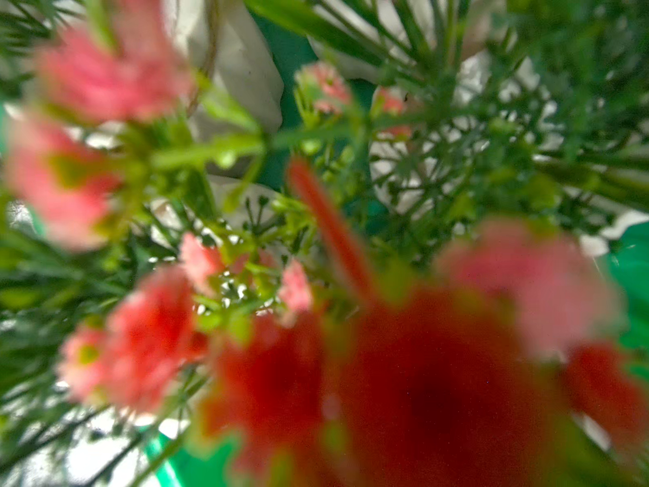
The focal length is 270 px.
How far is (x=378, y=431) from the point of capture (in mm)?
44

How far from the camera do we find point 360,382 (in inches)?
1.48

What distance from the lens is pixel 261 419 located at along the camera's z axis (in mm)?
45

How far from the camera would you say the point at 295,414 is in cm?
4.1

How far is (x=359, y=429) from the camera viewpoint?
4.4 cm

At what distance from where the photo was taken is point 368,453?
4.6cm
